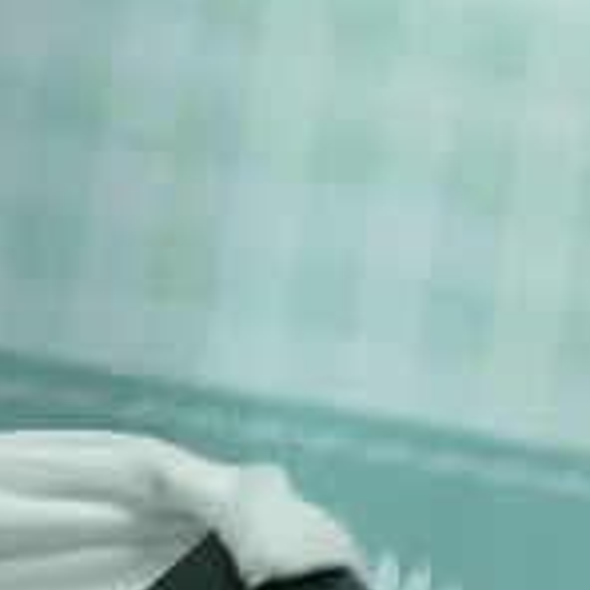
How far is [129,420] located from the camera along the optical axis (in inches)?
19.82

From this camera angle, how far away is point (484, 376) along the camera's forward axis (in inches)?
21.13

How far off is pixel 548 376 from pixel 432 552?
123mm

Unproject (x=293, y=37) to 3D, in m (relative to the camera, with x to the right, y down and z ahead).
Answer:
(-0.002, -0.149, 0.546)

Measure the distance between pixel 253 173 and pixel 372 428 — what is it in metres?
0.162

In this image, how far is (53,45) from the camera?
0.527 meters

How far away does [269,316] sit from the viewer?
52.1cm

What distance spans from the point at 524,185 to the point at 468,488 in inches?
7.15

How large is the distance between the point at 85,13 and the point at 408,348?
267 millimetres

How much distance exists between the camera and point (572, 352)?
1.798 feet

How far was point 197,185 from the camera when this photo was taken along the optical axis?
526 millimetres

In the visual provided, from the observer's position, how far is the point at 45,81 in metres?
0.523

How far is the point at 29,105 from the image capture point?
0.520m

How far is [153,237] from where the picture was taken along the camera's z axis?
1.703 ft

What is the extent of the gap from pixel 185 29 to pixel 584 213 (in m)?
0.258

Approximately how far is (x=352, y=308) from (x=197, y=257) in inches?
3.70

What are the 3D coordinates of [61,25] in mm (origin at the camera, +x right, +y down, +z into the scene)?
(-134, -154, 529)

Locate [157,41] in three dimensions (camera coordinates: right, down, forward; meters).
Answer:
(-0.079, -0.146, 0.535)
